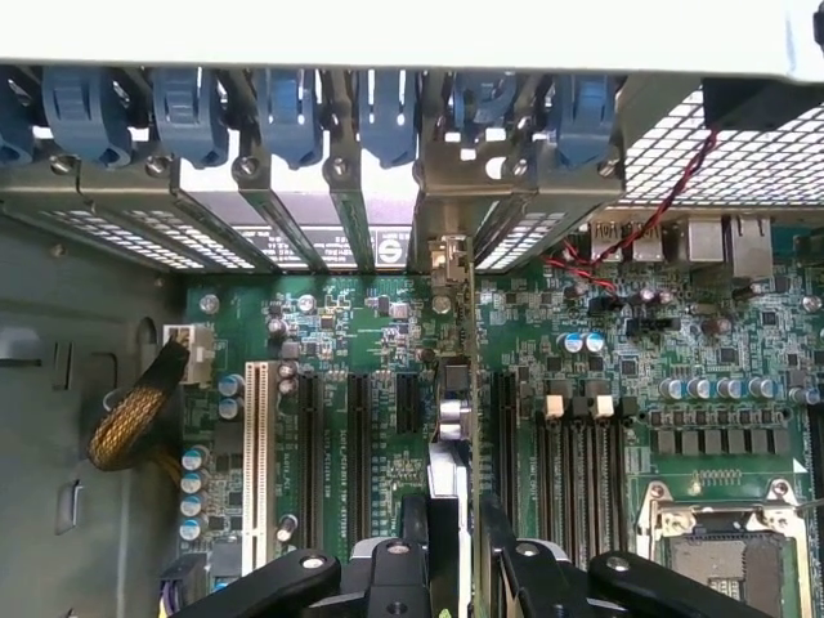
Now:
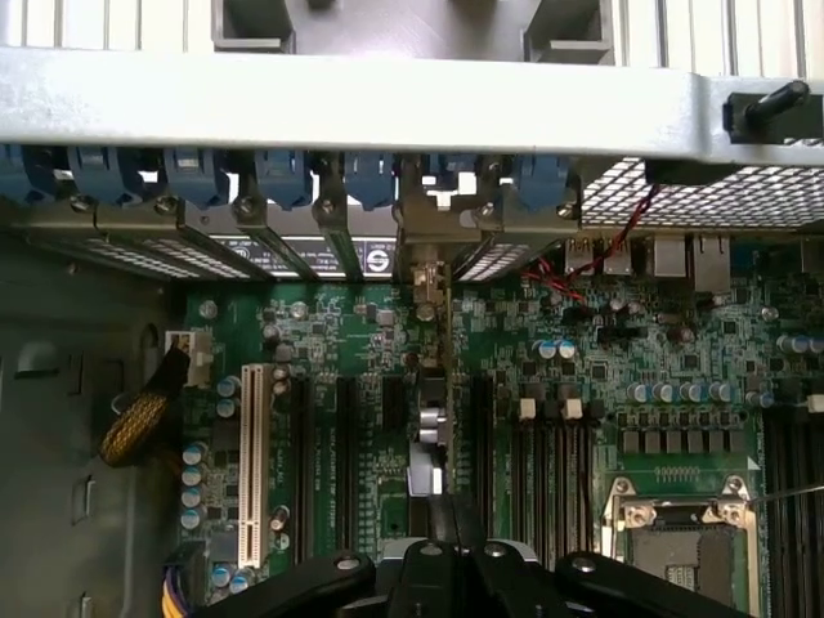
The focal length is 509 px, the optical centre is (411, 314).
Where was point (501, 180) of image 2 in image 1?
[534, 137]
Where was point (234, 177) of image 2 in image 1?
[235, 134]
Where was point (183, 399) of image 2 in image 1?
[182, 399]
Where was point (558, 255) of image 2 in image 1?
[583, 241]
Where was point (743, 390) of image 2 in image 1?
[786, 386]
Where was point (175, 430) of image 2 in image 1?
[173, 432]
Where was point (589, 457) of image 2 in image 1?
[620, 460]
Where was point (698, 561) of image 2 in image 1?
[743, 574]
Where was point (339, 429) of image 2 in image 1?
[350, 431]
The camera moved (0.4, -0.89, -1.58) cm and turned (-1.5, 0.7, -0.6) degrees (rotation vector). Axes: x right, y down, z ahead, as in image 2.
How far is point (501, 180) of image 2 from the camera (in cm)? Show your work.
Same point in image 1: (534, 137)
Lens distortion: small
Without the rotation = (534, 137) rotated by (1.5, -0.7, 0.6) degrees = (530, 124)
Parallax in y = 124 - 180 = -56 px
Pixels from centre = 124 - 314 = -190 px
Depth = (focal length * move down - pixels from centre * move ahead) / parallax = (509 * (-0.89) - (-190) * (-1.58)) / (-56) = (-453.01 - 300.2) / (-56) = -753.21 / (-56) = 13.5 cm
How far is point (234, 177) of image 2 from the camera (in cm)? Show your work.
Same point in image 1: (235, 134)
Lens distortion: small
Without the rotation = (235, 134) rotated by (1.5, -0.7, 0.6) degrees = (228, 116)
Parallax in y = 116 - 177 = -61 px
Pixels from centre = 116 - 314 = -198 px
Depth = (focal length * move down - pixels from centre * move ahead) / parallax = (509 * (-0.89) - (-198) * (-1.58)) / (-61) = (-453.01 - 312.84) / (-61) = -765.85 / (-61) = 12.6 cm
